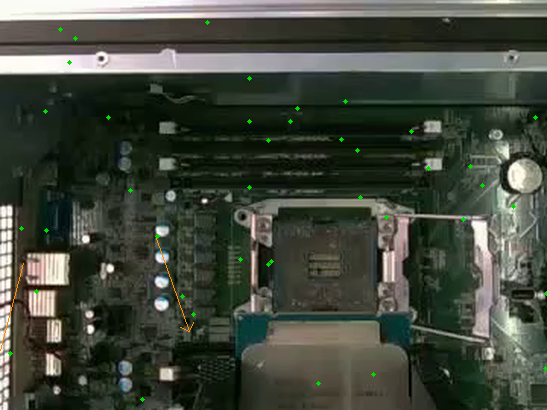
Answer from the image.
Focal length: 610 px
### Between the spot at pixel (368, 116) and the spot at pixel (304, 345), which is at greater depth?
Comparing the spot at pixel (304, 345) and the spot at pixel (368, 116), the more distant object is the spot at pixel (368, 116).

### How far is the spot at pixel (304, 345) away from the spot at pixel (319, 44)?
The straight-line distance between the spot at pixel (304, 345) and the spot at pixel (319, 44) is 3.9 inches.

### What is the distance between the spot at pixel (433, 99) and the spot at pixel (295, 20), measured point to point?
The distance from the spot at pixel (433, 99) to the spot at pixel (295, 20) is 5.9 inches.

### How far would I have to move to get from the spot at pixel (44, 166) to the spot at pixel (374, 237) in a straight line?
The distance separating the spot at pixel (44, 166) and the spot at pixel (374, 237) is roughly 7.3 inches.

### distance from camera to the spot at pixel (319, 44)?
From the lens, the spot at pixel (319, 44) is about 7.8 inches away.

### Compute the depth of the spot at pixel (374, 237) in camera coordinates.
The depth of the spot at pixel (374, 237) is 13.5 inches.

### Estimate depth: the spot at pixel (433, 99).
The z-distance from the camera to the spot at pixel (433, 99) is 12.7 inches.

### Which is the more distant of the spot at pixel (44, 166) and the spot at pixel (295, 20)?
Comparing the spot at pixel (44, 166) with the spot at pixel (295, 20), the object at greater depth is the spot at pixel (44, 166).

